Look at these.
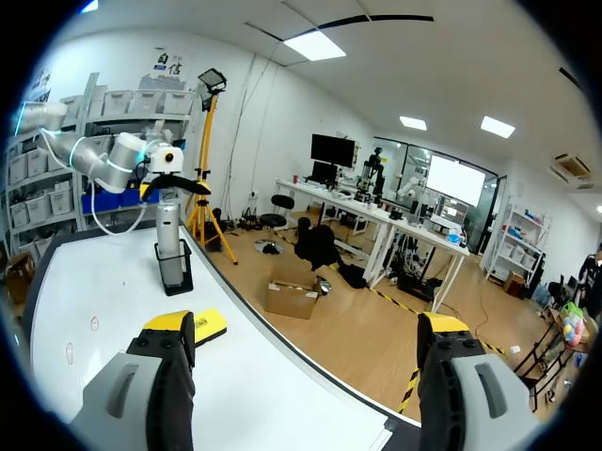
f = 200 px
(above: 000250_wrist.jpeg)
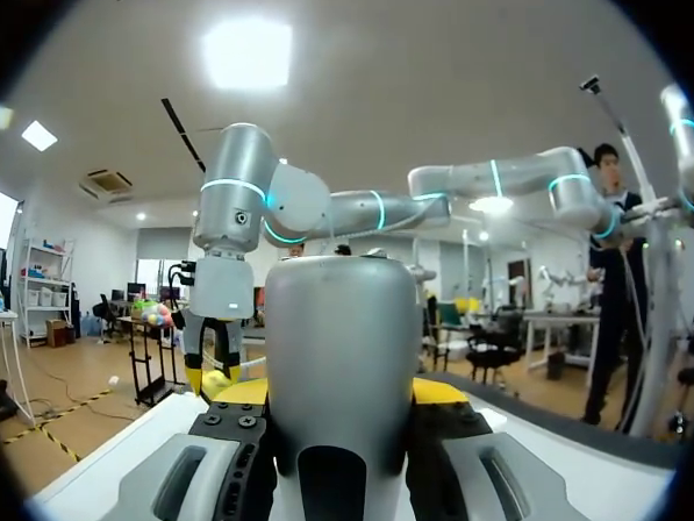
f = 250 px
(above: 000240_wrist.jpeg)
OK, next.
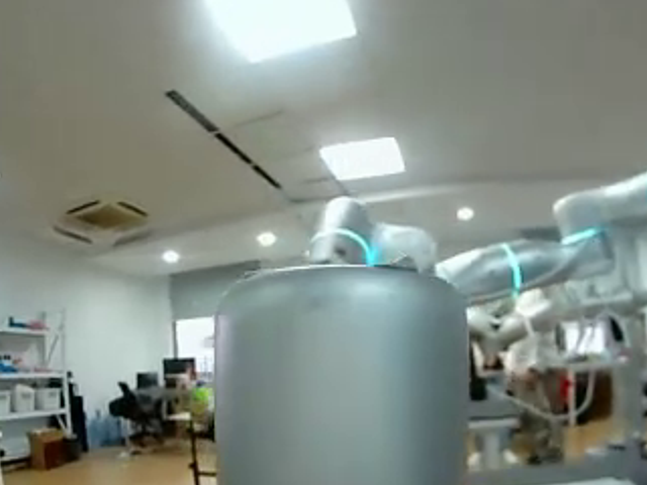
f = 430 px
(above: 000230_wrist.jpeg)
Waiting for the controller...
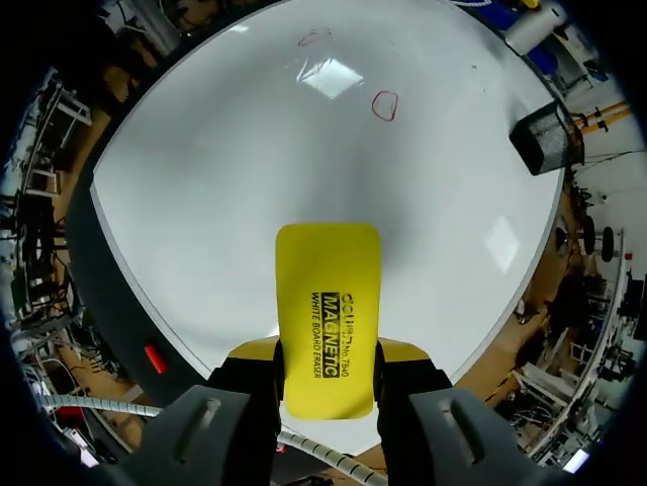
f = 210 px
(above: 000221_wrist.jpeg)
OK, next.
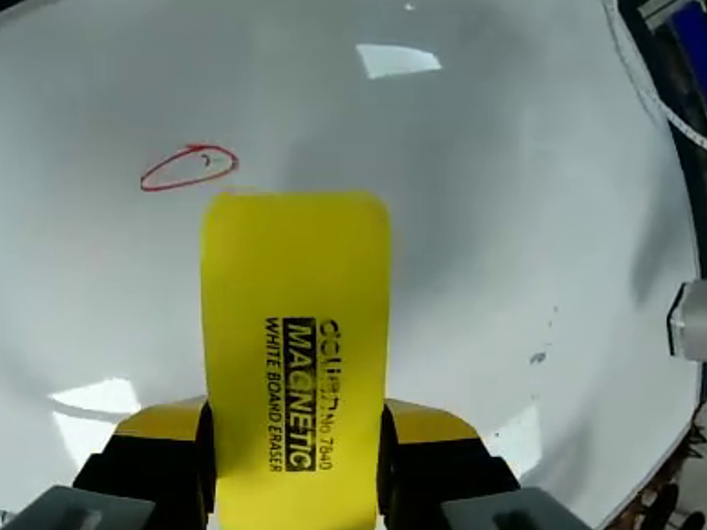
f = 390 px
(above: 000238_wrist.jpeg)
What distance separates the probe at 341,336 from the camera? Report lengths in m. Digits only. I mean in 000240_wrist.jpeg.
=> 0.06
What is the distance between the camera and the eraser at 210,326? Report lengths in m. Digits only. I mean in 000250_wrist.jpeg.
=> 0.29
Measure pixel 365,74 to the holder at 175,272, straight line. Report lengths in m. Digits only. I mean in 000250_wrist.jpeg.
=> 3.43
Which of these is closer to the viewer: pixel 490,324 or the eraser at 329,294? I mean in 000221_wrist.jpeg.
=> eraser at 329,294
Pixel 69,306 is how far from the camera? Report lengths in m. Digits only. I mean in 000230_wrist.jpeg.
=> 4.57
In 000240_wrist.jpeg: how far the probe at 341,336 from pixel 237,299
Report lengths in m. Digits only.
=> 0.25
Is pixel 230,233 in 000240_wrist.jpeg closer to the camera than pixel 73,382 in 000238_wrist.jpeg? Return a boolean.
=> false
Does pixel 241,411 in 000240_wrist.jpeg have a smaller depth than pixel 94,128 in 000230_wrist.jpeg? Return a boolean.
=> true
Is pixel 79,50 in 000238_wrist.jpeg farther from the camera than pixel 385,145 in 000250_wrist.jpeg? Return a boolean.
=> false
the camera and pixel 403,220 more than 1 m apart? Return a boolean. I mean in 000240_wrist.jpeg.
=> false
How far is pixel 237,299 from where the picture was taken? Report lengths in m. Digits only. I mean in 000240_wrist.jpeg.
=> 0.28
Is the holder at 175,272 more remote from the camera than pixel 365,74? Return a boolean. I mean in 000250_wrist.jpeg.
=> false
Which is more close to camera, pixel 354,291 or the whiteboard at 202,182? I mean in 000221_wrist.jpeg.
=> pixel 354,291
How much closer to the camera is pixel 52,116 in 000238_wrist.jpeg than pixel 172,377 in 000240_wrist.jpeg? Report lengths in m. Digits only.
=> 1.77
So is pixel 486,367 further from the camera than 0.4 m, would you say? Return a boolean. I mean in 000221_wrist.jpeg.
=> false
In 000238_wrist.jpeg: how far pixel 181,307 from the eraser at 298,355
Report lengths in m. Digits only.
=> 0.11
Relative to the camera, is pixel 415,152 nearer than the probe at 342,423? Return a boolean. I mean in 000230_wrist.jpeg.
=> false
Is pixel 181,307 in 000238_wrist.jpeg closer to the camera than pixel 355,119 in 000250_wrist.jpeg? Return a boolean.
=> true
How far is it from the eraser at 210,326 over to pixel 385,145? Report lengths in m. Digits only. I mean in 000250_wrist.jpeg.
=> 6.18
